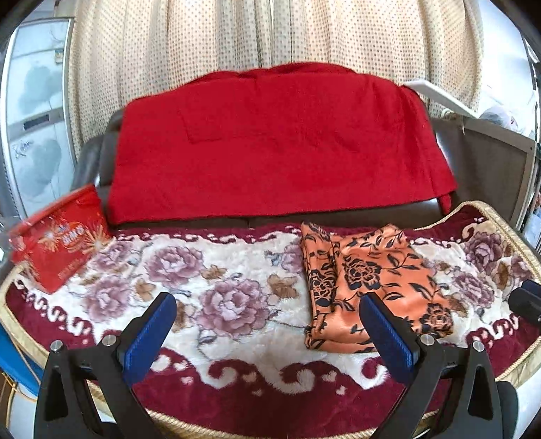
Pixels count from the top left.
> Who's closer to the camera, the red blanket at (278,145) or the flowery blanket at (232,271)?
the flowery blanket
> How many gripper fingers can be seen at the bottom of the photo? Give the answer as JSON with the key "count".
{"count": 2}
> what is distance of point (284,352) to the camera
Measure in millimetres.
~284 millimetres
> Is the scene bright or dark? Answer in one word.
Bright
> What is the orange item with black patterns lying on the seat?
A folded cloth
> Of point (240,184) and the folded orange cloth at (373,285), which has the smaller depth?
the folded orange cloth at (373,285)
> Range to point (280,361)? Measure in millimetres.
~271 millimetres
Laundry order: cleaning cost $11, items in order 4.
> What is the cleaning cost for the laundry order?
The cleaning cost is $11.
